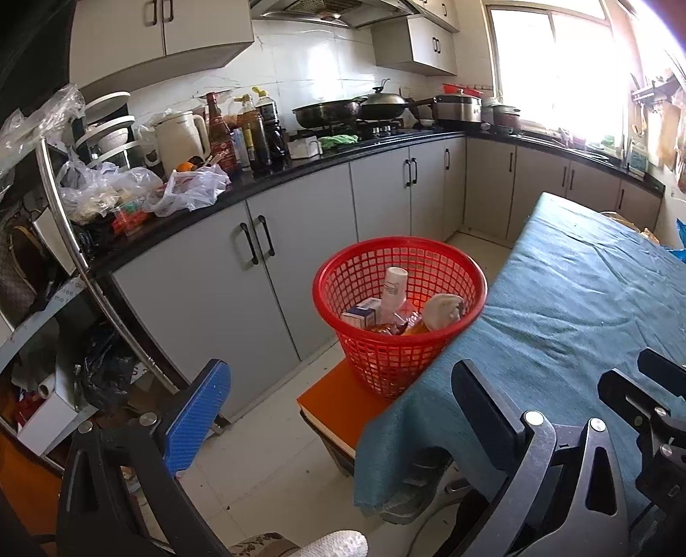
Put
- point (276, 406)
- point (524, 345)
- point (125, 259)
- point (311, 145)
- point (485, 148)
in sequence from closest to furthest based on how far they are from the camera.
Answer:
point (524, 345), point (125, 259), point (311, 145), point (276, 406), point (485, 148)

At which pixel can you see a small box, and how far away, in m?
(362, 315), 0.367 m

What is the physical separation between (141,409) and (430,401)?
1.054 meters

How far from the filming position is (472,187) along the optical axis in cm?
161.6

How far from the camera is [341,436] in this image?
329 mm

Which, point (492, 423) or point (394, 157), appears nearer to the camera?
point (492, 423)

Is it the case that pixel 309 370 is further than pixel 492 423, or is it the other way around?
pixel 309 370

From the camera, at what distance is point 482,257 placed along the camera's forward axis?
156.9 cm

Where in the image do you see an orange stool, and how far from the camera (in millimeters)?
(339, 403), 373 millimeters

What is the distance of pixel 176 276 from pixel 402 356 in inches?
22.59

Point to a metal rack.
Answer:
[65, 225]

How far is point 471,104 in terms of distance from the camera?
129.2 centimetres

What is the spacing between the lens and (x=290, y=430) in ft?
2.838

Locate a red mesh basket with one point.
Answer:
[399, 296]

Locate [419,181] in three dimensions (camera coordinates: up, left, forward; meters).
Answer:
(0.512, -0.390, 1.204)

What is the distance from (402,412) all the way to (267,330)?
72.2 centimetres

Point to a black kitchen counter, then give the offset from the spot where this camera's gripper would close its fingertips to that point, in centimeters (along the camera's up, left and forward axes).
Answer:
[300,172], offset (36.4, 11.8, 58.5)

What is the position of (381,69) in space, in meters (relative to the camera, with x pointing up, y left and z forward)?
(1.541, -0.290, 1.402)

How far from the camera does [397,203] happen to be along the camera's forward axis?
112.8 cm

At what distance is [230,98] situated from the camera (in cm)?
88.1

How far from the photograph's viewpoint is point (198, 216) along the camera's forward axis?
552mm

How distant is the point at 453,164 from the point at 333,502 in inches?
70.65
